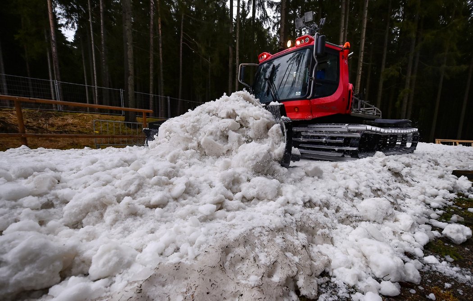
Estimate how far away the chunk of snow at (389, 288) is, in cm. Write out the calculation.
Opposite edges: (379, 288), (400, 288)
True size ≈ 12.6 cm
Size in pixels = 400 - 379 = 21 px
Focal length ≈ 200 px
Depth = focal length · true size / size in pixels = 200 · 12.6 / 21 = 120.0 cm
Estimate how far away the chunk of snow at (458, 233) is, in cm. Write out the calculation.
Opposite edges: (441, 233), (471, 233)
True size ≈ 26.9 cm
Size in pixels = 471 - 441 = 30 px
Depth = focal length · true size / size in pixels = 200 · 26.9 / 30 = 179.3 cm
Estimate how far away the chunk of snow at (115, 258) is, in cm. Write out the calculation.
Opposite edges: (88, 270), (137, 252)
True size ≈ 31.1 cm
Size in pixels = √((137 - 88)² + (270 - 252)²) = 52 px
Depth = focal length · true size / size in pixels = 200 · 31.1 / 52 = 119.6 cm
